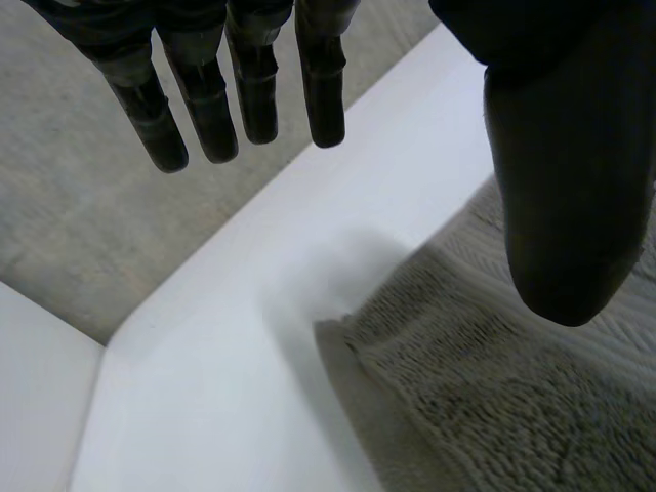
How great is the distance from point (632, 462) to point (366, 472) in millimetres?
90

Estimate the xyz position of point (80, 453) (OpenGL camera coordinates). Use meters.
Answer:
(-0.211, -0.173, -0.338)

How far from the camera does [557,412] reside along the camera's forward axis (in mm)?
133

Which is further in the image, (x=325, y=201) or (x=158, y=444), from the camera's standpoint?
(x=325, y=201)

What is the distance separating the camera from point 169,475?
0.785 ft

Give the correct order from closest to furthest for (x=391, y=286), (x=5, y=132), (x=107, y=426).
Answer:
(x=391, y=286) < (x=107, y=426) < (x=5, y=132)

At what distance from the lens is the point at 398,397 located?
17.5 cm

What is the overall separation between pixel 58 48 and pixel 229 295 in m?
0.317

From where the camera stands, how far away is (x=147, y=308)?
0.497 m

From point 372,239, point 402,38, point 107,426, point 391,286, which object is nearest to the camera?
point 391,286

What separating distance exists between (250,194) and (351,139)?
0.160 meters

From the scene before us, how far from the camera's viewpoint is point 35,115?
423mm

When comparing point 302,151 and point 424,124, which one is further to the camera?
point 302,151

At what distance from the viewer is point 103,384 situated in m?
0.416

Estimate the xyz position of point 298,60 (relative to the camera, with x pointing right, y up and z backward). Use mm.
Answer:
(-38, 236, -500)

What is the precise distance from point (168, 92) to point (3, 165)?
0.623ft

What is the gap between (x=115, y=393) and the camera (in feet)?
1.242

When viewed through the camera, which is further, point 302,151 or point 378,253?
point 302,151

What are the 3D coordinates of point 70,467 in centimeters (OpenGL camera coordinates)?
(-21.1, -17.9, -32.5)

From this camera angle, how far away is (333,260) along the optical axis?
0.292m

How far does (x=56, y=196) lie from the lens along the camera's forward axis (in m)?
0.453

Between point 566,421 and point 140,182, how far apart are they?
1.581 ft

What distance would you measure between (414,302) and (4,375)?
1.206 ft
